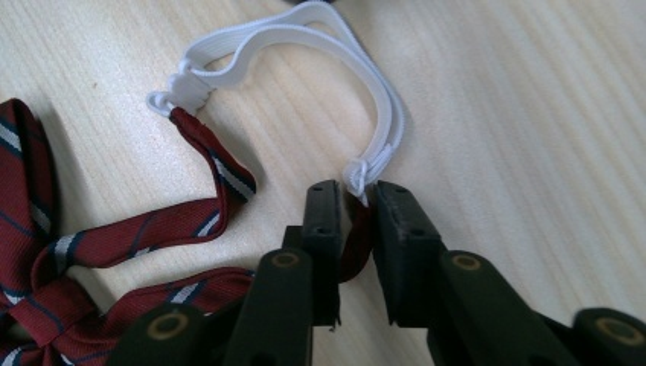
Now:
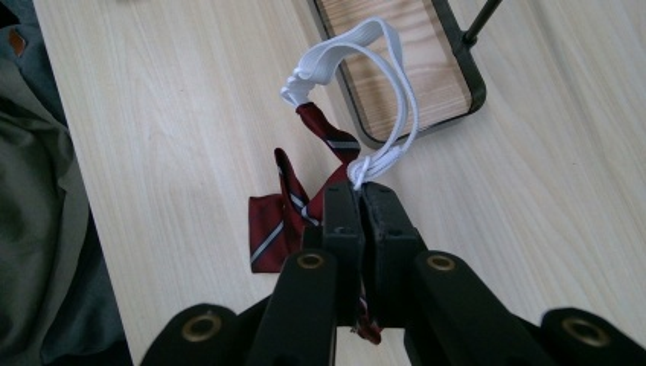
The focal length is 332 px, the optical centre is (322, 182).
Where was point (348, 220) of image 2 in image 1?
on the gripper
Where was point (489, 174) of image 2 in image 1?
[598, 22]
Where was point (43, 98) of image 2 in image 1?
out of view
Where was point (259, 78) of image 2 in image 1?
out of view
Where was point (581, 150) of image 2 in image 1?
out of view
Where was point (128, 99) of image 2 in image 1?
out of view
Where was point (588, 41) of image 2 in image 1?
out of view
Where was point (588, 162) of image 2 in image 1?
out of view
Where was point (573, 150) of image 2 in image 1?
out of view
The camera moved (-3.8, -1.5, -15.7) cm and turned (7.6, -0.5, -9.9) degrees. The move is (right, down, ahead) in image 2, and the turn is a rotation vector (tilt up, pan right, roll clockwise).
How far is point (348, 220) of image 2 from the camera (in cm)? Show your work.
Match in image 1: it moves with the camera, so can't triangulate
Depth ≈ 8.3 cm
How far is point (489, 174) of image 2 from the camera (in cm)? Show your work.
Match in image 1: (598, 22)
Lens distortion: small
With the camera's turn undone = (598, 22) rotated by (-7.6, 0.5, 9.9) degrees = (610, 119)
Parallax in x = 610 - 489 = 121 px
Pixels from centre = 610 - 322 = 288 px
Depth = (focal length · move right - pixels from centre · move ahead) / parallax = (332 · (-3.8) - 288 · (-15.7)) / 121 = (-1261.6 - (-4521.6)) / 121 = 3260 / 121 = 26.9 cm
